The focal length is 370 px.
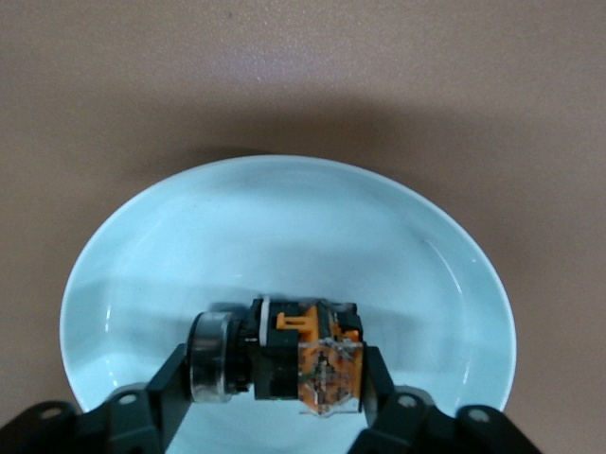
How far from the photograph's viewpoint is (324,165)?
12.2 centimetres

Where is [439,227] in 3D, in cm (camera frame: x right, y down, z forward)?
(4.9, 0.0, 13.4)

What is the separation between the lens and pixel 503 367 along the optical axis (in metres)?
0.151

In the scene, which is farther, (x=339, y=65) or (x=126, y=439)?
(x=339, y=65)

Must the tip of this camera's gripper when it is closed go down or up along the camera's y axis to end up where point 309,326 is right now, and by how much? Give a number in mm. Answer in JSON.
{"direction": "up", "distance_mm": 22}

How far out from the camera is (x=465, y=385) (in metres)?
0.162

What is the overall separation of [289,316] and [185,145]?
78 millimetres

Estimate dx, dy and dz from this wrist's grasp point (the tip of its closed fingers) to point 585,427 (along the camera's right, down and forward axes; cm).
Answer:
(15.0, 3.9, 1.6)

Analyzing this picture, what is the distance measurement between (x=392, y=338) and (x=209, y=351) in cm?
7.9

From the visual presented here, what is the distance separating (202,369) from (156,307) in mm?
39

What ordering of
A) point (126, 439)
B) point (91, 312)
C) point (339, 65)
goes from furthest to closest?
point (91, 312) > point (339, 65) > point (126, 439)

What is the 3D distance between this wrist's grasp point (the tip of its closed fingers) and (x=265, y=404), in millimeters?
31

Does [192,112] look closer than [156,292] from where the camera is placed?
Yes

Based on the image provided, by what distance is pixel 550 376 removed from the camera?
170mm

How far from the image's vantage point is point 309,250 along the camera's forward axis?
5.78 inches

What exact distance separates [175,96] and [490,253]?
0.136m

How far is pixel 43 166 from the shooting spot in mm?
142

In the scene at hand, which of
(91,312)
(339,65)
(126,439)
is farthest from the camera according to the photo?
(91,312)

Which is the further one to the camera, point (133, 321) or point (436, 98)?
point (133, 321)

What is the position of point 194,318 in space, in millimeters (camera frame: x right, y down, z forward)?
(-48, 39, 159)

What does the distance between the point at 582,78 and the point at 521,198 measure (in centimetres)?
4.4

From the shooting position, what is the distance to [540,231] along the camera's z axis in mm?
145

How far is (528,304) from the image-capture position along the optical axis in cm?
15.7

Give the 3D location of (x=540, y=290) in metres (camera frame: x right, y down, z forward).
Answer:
(0.100, 0.027, 0.154)

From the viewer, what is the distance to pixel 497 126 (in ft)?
0.430

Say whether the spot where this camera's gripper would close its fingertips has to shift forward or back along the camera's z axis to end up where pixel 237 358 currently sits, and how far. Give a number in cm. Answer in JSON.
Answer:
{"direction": "back", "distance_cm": 2.7}

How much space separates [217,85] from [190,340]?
0.093 m
